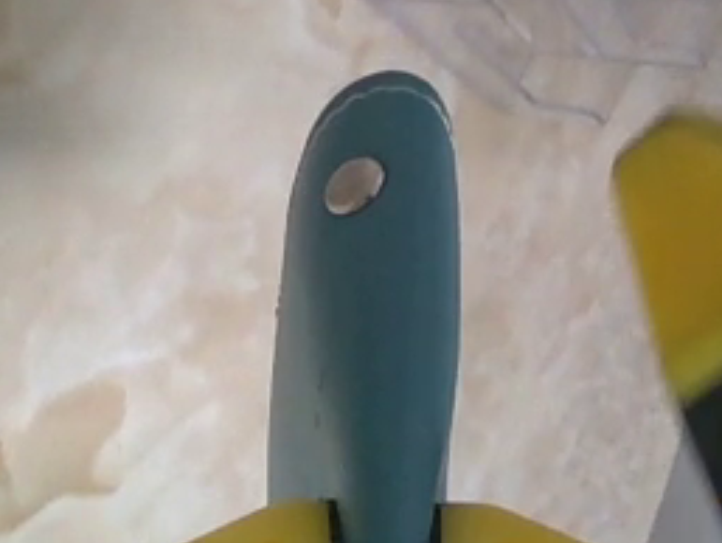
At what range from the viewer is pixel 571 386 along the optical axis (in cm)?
48.6

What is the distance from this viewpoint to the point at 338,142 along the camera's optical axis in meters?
0.11

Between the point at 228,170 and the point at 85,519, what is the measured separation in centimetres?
7.6

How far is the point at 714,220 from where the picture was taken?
6.45 inches

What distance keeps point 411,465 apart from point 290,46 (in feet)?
0.52

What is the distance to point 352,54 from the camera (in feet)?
0.83

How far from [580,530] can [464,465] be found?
202 millimetres

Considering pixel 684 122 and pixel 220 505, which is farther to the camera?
pixel 220 505

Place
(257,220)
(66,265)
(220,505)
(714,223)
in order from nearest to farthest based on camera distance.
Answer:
(714,223), (66,265), (257,220), (220,505)

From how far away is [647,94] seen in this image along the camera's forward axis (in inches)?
17.53

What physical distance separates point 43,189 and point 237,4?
0.177ft

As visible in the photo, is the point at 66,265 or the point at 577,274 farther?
the point at 577,274

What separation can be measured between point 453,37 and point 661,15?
170mm

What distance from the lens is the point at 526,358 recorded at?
424mm

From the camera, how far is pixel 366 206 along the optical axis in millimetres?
106

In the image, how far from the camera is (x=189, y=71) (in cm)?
20.7

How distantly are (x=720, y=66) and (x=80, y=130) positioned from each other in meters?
0.41

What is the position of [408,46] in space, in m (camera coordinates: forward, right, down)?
(0.272, 0.012, -0.056)

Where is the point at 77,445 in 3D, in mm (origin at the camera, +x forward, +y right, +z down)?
(218, -55, 33)

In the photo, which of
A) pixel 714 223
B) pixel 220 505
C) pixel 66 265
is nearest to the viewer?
pixel 714 223

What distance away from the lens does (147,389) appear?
23.1 cm

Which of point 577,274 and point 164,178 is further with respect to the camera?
point 577,274

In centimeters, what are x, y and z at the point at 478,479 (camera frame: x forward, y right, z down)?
(42.3, 4.4, 7.7)
